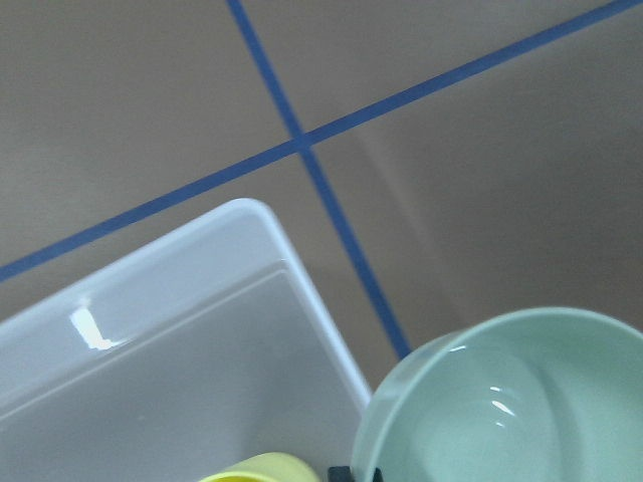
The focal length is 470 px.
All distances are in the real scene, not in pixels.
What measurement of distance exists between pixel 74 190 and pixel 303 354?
19.8 cm

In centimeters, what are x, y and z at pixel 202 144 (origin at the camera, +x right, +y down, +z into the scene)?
(-8.3, -6.9, 32.5)

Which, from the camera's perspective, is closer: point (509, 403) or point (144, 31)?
point (509, 403)

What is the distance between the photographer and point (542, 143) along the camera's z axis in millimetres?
301

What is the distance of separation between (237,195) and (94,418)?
0.169 meters

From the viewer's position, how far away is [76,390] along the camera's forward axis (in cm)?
30.0

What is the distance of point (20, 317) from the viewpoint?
1.030 feet

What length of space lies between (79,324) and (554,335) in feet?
0.924

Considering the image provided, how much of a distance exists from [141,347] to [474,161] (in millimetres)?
247

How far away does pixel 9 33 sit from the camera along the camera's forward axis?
36.0 centimetres

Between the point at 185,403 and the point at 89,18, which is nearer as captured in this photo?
the point at 185,403

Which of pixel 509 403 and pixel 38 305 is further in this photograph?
pixel 38 305

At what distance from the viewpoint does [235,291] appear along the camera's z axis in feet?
0.991

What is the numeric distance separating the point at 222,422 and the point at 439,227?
182 millimetres

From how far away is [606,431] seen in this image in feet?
0.624

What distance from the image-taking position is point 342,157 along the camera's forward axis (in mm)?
313

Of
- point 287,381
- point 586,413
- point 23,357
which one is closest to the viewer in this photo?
point 586,413

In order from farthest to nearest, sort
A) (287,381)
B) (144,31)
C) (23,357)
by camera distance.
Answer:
(144,31), (23,357), (287,381)

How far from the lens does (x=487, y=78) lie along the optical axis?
31.3cm

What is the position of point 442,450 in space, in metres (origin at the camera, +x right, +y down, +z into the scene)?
(0.053, 0.090, 0.204)

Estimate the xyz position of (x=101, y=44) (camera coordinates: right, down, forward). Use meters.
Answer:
(-0.165, -0.149, 0.349)

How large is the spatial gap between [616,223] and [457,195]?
97 millimetres

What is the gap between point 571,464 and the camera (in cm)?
19.8
